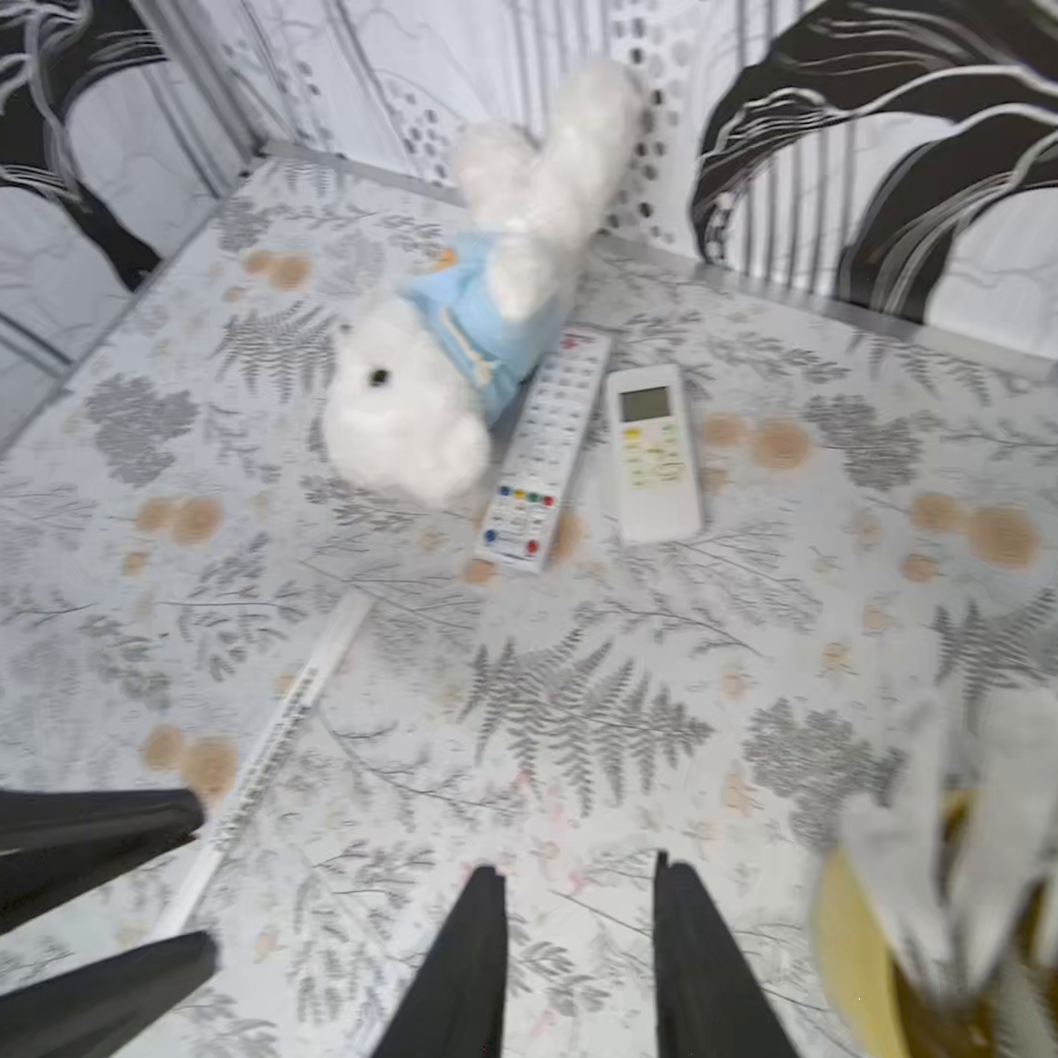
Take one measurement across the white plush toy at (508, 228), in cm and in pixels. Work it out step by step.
Actual span: about 29.8 cm
Opposite edges: (366, 488), (601, 60)
Span in pixels = sqrt((601 - 366)^2 + (488 - 60)^2) = 488 px
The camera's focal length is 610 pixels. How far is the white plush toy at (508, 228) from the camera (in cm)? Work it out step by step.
Depth = focal length * actual span / span in pixels = 610 * 29.8 / 488 = 37.2 cm
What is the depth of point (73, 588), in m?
0.47
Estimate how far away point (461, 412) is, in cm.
39.0
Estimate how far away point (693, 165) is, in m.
0.46
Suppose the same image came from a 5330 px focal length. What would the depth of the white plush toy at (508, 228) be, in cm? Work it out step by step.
Depth = focal length * actual span / span in pixels = 5330 * 29.8 / 488 = 325.5 cm
